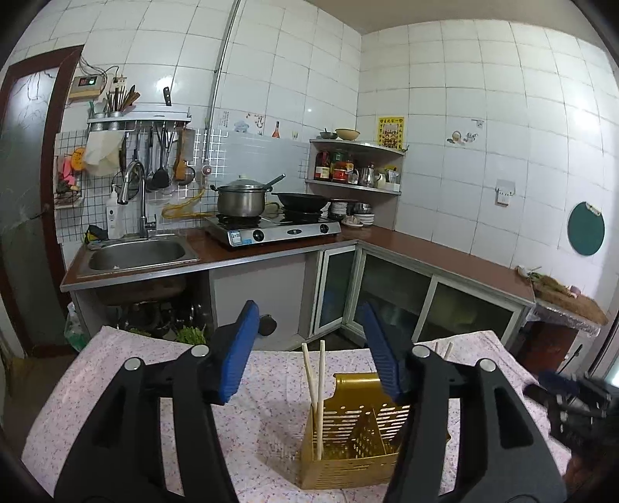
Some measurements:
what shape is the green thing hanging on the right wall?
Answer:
round, like an oval disc
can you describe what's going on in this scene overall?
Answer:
it's a home kitchen with white tiled walls, a brown countertop, a metal sink and a stove with cookware on it. in front there's a table with a speckled cloth holding a gold slotted basket, and black gripper parts with blue pads reach in from the bottom.
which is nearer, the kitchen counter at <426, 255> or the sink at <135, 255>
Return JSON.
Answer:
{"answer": "sink"}
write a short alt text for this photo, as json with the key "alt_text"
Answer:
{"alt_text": "a tiled kitchen seen from behind black and blue grippers, with a gold basket on a cloth-covered table"}
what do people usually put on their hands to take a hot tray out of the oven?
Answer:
oven mitts
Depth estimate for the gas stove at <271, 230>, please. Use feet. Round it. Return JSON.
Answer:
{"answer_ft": 4}
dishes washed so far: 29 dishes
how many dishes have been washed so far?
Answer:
29 dishes
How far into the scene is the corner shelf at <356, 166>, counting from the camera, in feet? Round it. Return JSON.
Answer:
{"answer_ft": 6}
